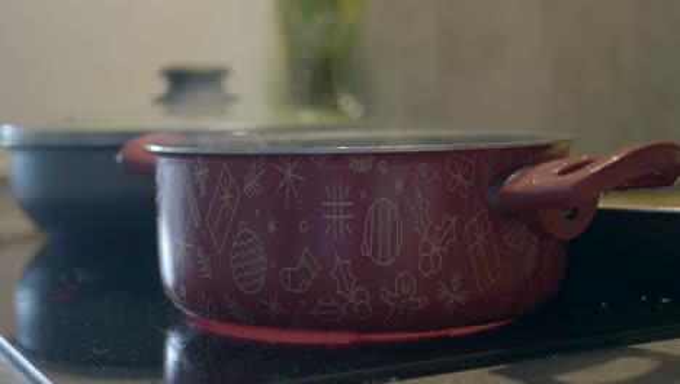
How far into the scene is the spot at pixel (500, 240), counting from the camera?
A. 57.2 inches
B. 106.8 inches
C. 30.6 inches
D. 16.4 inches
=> C
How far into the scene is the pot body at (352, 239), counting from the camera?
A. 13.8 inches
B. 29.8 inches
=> B
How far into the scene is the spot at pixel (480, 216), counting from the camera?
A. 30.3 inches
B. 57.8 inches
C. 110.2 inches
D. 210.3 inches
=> A
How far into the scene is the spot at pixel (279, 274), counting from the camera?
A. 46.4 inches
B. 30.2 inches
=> B
